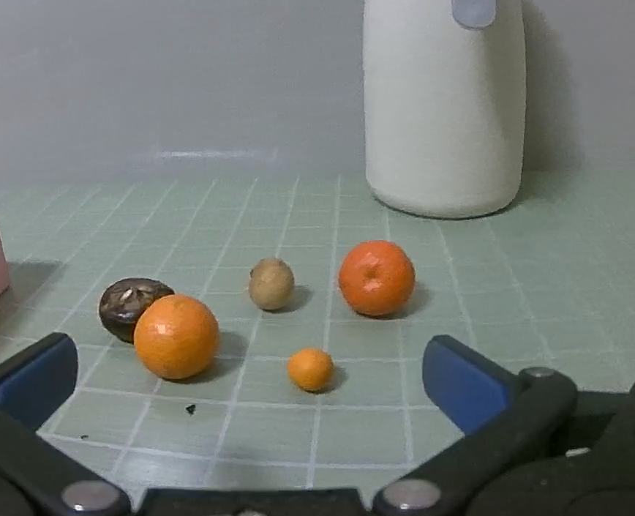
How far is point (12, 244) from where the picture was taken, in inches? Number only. 14.3
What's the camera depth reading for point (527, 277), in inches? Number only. 12.0
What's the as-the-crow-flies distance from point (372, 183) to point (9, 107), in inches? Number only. 15.9
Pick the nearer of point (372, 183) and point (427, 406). point (427, 406)
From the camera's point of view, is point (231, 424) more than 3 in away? yep
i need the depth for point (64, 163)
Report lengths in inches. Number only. 20.9
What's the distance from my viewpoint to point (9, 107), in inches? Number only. 20.0
